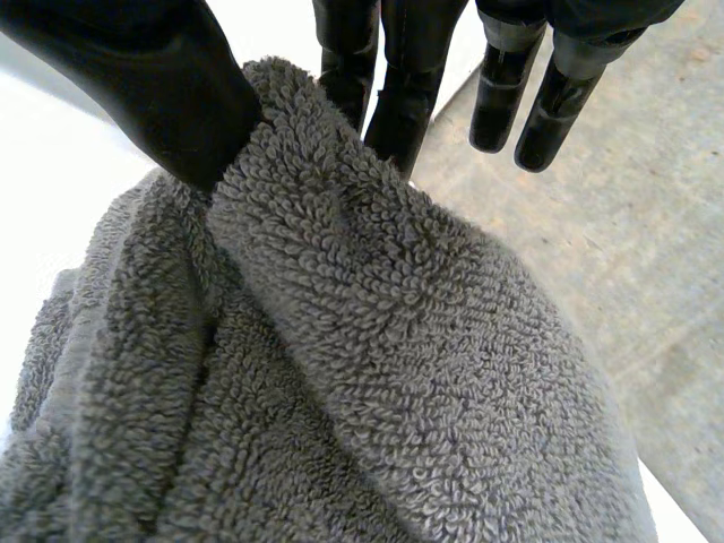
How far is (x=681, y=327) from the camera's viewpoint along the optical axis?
0.533m

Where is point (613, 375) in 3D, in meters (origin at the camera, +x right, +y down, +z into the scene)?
(0.329, 0.138, 0.569)

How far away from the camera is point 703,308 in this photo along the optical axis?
523mm

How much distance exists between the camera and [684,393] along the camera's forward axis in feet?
1.689

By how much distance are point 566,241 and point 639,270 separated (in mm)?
108

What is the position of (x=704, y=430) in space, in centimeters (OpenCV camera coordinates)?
(38.8, 18.2, 49.5)

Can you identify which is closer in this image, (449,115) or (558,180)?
(558,180)

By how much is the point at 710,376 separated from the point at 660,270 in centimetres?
13.5

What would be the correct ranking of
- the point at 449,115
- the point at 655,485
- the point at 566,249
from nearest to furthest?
the point at 655,485
the point at 566,249
the point at 449,115

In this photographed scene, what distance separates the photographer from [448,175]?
845mm

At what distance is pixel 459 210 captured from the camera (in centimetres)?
80.9

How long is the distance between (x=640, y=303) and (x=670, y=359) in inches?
2.94

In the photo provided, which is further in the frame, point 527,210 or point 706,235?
point 527,210

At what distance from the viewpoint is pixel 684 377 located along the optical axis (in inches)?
20.42

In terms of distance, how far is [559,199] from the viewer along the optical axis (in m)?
0.679

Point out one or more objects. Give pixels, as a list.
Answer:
- towel (373, 386)

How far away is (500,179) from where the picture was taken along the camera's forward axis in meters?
0.762

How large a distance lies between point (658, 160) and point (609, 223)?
102 millimetres
